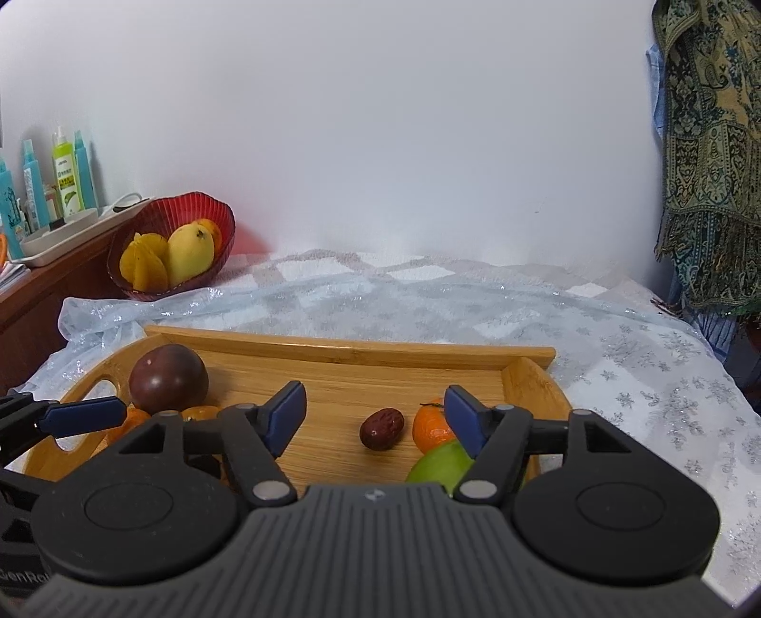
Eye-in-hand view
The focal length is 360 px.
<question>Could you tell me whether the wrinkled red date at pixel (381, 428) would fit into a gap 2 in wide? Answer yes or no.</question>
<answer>Yes</answer>
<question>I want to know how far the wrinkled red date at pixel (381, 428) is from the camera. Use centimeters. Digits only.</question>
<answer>20.5</answer>
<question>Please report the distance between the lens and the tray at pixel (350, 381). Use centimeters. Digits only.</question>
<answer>26.7</answer>
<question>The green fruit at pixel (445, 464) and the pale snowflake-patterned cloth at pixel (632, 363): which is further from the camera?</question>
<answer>pale snowflake-patterned cloth</answer>
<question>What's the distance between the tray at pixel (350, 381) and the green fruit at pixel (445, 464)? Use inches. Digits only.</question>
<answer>5.4</answer>
